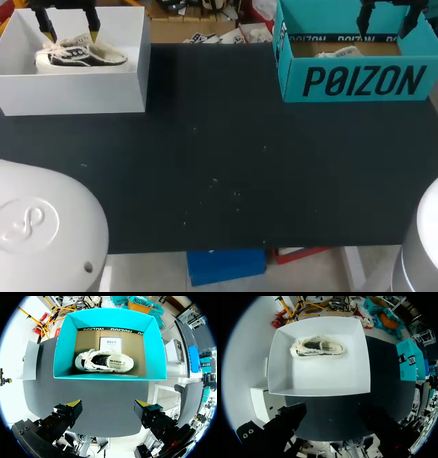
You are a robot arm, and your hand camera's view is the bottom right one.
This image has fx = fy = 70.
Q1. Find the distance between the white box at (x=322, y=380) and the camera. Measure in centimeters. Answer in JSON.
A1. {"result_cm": 34.3}

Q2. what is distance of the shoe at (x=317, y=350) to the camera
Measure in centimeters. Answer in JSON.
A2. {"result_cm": 25.3}

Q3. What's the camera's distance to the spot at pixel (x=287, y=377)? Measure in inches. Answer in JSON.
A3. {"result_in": 13.3}

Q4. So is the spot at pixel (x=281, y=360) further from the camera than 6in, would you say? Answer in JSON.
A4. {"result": true}

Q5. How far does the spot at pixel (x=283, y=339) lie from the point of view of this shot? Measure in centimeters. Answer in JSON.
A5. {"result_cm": 25.4}

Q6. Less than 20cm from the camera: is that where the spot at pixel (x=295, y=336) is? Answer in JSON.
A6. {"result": false}

